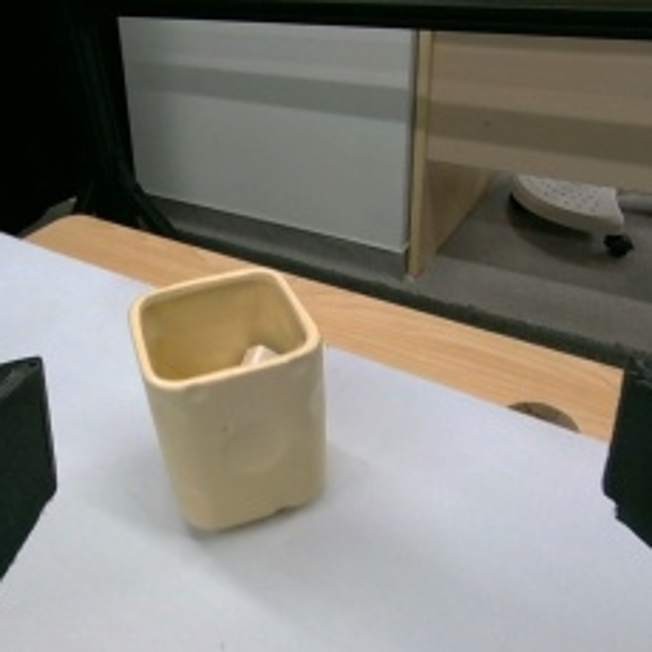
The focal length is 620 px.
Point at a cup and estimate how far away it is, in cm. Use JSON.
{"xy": [231, 406], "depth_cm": 26.7}
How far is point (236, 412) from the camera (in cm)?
27.0
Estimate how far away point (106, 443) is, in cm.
38.4
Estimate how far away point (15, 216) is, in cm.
170.7
